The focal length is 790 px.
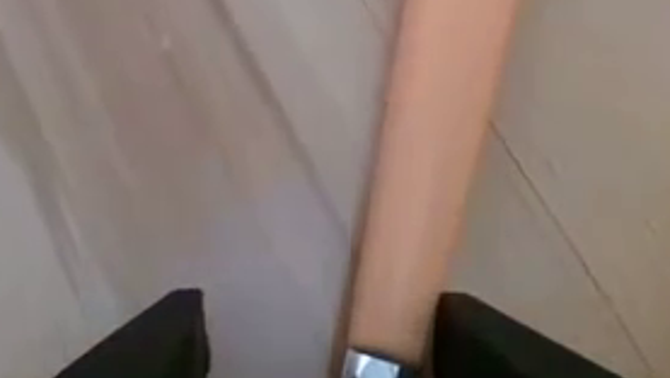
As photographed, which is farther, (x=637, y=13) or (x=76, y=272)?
(x=637, y=13)

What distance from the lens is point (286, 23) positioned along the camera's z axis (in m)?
0.116

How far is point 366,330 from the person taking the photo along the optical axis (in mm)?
100

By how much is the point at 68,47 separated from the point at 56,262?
3.2 cm

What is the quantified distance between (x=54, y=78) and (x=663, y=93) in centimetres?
9.0

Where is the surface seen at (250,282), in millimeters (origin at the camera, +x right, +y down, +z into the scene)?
(-11, 12, 102)

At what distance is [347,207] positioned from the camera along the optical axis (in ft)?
0.354

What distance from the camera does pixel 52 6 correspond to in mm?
111

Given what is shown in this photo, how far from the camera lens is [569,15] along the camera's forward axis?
12.5 centimetres

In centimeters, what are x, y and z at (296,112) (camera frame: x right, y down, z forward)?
(-0.6, -1.1, 11.1)

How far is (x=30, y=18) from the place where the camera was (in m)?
0.110

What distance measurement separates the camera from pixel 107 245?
0.101m

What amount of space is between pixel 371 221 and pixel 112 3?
5.0 cm

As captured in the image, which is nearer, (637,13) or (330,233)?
(330,233)

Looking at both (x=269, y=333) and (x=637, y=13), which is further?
(x=637, y=13)

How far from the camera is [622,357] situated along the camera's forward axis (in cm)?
11.0

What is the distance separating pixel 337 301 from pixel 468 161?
2.6cm

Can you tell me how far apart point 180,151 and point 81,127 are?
1.4 cm

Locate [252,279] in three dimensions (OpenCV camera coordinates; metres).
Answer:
(-0.011, 0.012, 0.102)

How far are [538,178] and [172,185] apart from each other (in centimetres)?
5.2

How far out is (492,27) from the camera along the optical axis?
0.374 ft
